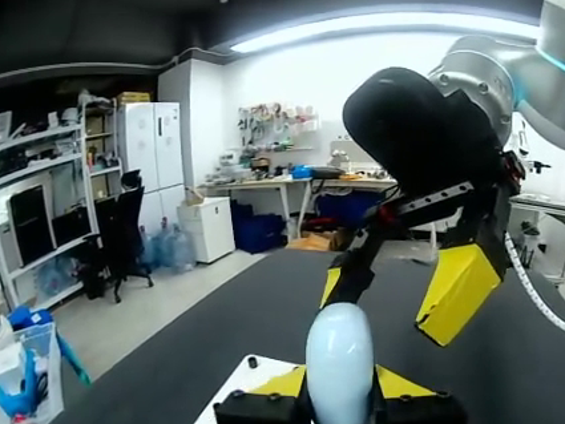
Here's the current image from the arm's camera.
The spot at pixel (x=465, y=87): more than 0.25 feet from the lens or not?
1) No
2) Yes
2)
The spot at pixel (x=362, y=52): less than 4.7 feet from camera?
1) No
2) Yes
1)
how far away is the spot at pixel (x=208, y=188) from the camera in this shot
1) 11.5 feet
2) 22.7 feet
1)
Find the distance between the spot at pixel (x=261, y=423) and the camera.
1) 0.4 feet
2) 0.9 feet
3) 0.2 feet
3)
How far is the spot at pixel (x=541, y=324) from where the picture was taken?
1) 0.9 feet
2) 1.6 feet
1)
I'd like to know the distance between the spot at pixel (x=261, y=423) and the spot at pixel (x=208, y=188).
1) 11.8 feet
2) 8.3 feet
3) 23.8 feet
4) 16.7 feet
1)
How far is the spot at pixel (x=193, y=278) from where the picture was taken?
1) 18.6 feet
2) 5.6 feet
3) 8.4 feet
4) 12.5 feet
3)
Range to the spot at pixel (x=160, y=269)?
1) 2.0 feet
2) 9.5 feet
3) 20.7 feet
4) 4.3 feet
2)
